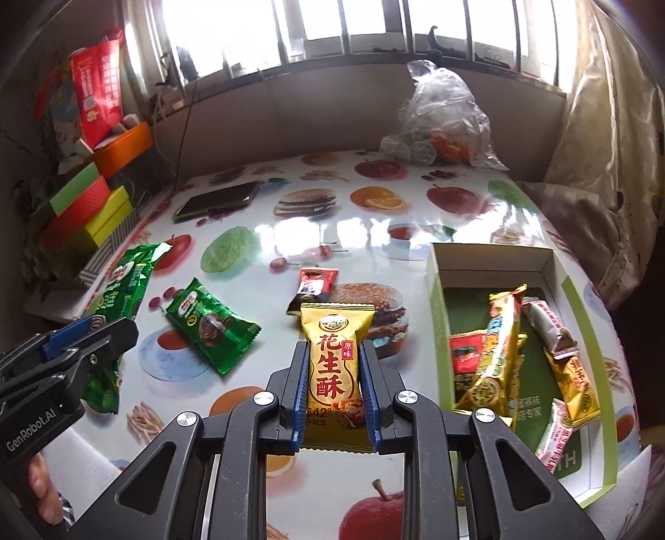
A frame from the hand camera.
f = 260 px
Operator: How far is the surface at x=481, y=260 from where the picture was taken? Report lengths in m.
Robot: About 0.220 m.
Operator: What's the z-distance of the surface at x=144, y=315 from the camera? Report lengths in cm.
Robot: About 26.0 cm.
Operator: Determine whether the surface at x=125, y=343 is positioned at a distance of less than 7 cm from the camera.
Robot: No.
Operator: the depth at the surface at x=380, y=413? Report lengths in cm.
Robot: About 7.3 cm.
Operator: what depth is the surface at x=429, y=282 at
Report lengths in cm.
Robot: About 22.8 cm.
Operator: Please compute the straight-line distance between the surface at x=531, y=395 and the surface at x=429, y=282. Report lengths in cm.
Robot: About 14.1 cm.
